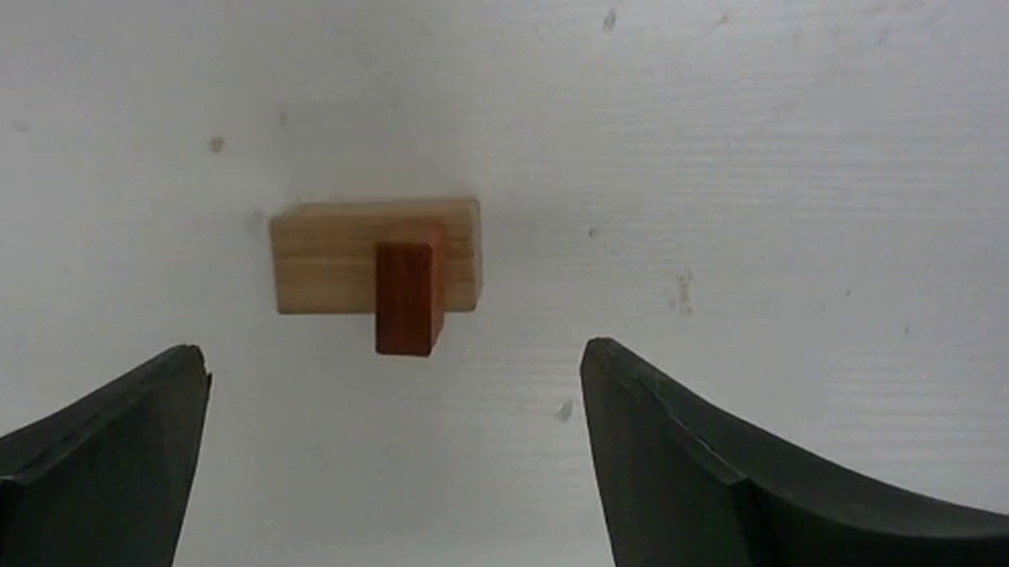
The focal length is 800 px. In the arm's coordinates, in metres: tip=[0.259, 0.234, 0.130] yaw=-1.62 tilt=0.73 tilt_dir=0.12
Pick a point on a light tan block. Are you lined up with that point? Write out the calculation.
Light tan block: pixel (338, 259)
Spot straight below the gripper: (432, 301)
Error right in the picture ≈ -0.031 m
Error up in the picture ≈ 0.005 m
Picture right, in the arm's axes = (cos(yaw), sin(yaw)) = (cos(-1.62), sin(-1.62)) = (-0.049, -0.999)
Picture up, in the arm's axes = (-sin(yaw), cos(yaw)) = (0.999, -0.049)
Move = error right × picture right + error up × picture up = -0.031 × (-0.049, -0.999) + 0.005 × (0.999, -0.049) = (0.007, 0.031) m
Goal = tip + move = (0.259, 0.234) + (0.007, 0.031) = (0.266, 0.265) m
Length of the move = √(0.007² + 0.031²) = 0.032 m
Lined up (within 0.02 m)? 0.032 ≥ 0.02, so no
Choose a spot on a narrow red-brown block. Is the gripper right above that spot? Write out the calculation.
Narrow red-brown block: pixel (406, 293)
Spot straight below the gripper: (432, 301)
Error right in the picture ≈ -0.006 m
Error up in the picture ≈ 0.002 m
Picture right, in the arm's axes = (cos(yaw), sin(yaw)) = (cos(-1.62), sin(-1.62)) = (-0.049, -0.999)
Picture up, in the arm's axes = (-sin(yaw), cos(yaw)) = (0.999, -0.049)
Move = error right × picture right + error up × picture up = -0.006 × (-0.049, -0.999) + 0.002 × (0.999, -0.049) = (0.002, 0.006) m
Goal = tip + move = (0.259, 0.234) + (0.002, 0.006) = (0.261, 0.240) m
Length of the move = √(0.002² + 0.006²) = 0.006 m
Lined up (within 0.02 m)? 0.006 < 0.02, so yes
